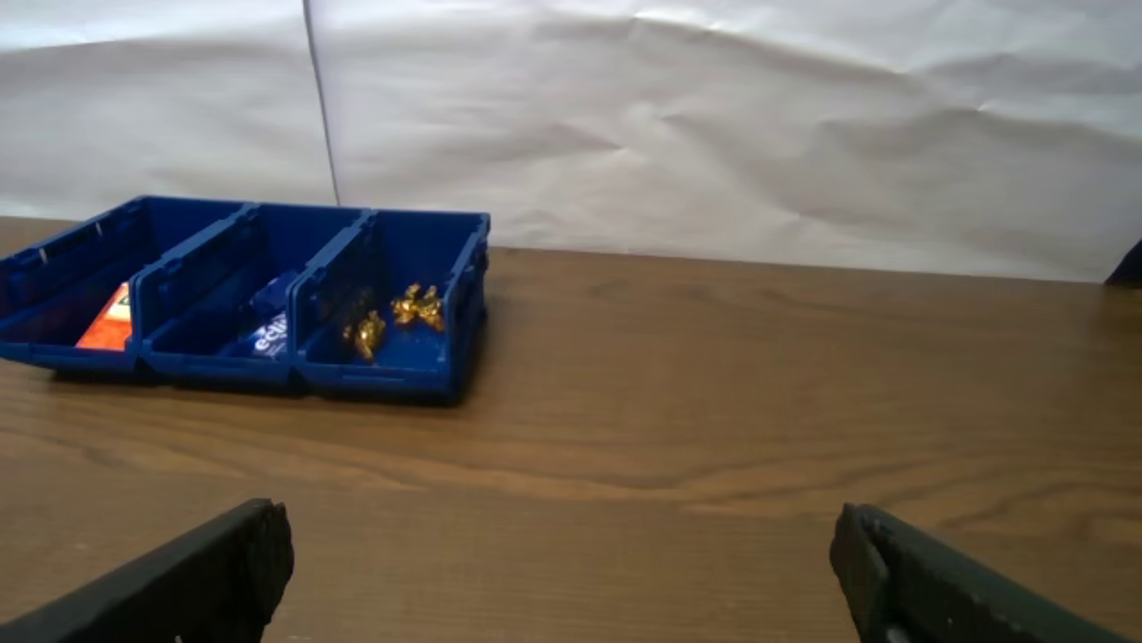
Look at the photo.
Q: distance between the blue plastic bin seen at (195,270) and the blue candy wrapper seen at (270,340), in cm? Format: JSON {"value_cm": 7.0}
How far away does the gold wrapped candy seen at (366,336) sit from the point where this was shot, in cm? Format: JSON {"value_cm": 43.0}
